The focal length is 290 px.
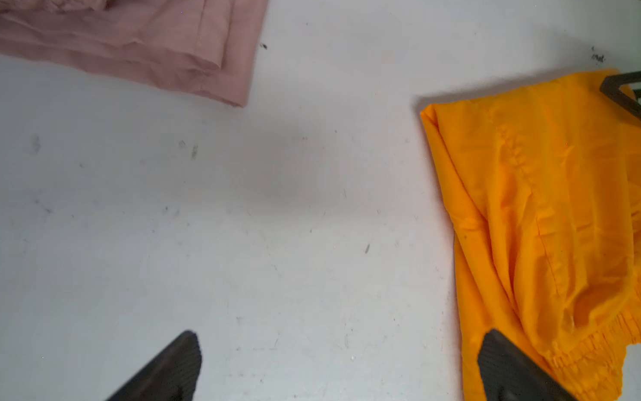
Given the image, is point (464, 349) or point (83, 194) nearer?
point (83, 194)

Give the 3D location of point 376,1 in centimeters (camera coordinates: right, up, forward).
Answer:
(6.1, 20.2, 29.8)

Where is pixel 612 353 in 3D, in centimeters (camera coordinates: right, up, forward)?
(23.8, -11.6, 23.1)

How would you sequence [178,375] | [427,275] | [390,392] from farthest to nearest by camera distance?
[427,275] > [390,392] > [178,375]

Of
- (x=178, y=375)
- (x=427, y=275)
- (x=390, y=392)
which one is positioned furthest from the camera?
(x=427, y=275)

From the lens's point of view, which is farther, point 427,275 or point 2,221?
point 427,275

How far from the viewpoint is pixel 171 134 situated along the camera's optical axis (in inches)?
9.07

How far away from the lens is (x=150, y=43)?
0.708 ft

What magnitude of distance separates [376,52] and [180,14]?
0.178 m

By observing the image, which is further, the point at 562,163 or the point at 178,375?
the point at 562,163

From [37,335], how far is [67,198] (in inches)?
3.14

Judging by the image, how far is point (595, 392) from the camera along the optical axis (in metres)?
0.221

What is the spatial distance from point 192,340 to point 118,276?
0.148 metres

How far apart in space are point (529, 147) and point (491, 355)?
0.230 m

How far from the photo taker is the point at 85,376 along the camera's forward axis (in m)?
0.199

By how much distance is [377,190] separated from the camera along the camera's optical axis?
0.265 meters

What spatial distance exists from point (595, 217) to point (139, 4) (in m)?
0.430

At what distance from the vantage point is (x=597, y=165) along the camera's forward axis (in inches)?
10.87

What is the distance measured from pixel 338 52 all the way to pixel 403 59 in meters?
0.073

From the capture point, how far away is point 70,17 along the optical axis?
21.4cm

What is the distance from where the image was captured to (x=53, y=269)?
0.664 feet

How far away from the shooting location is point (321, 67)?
0.270m

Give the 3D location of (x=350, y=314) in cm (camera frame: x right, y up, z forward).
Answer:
(2.6, -8.6, 24.2)
